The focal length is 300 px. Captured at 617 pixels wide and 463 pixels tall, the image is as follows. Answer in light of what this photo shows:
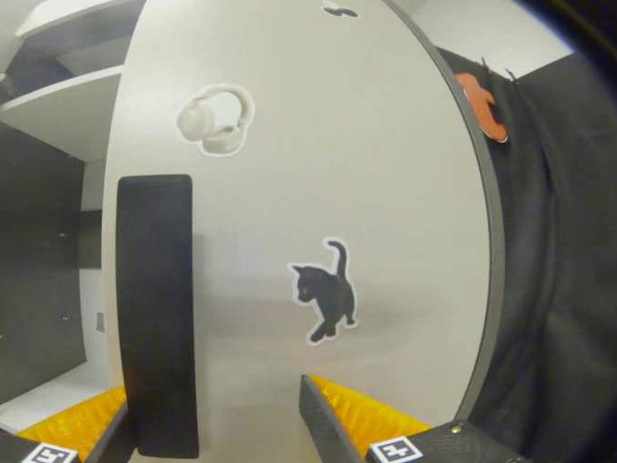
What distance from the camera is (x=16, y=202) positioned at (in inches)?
8.87

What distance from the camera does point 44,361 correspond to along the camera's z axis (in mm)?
241

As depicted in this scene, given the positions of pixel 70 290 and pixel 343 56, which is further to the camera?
pixel 70 290

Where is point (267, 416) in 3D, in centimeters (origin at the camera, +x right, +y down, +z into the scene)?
(-1.5, 11.7, 13.3)

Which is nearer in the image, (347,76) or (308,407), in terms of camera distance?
(308,407)

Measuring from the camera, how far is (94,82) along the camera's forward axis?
0.686ft

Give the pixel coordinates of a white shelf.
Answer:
(62, 113)

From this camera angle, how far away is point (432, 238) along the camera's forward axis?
0.577ft

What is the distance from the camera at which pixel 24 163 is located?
23.8 cm

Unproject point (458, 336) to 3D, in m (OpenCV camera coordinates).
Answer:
(0.112, 0.075, 0.174)

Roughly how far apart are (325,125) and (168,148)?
0.305 ft

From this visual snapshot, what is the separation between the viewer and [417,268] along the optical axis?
17.0 cm

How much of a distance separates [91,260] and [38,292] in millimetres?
128

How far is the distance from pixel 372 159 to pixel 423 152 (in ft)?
0.146

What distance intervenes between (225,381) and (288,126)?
0.542ft

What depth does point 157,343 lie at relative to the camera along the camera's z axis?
95 mm

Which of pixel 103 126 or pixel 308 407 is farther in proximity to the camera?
pixel 103 126

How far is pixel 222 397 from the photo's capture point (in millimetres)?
128

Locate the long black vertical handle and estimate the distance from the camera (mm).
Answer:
(155,309), 97 mm
